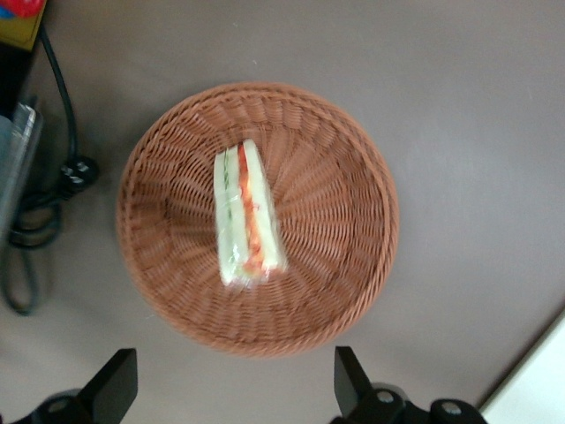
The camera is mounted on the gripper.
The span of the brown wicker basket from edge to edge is 28.7 cm.
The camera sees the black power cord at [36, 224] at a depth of 39.9 cm.
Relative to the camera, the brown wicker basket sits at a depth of 38.5 cm.
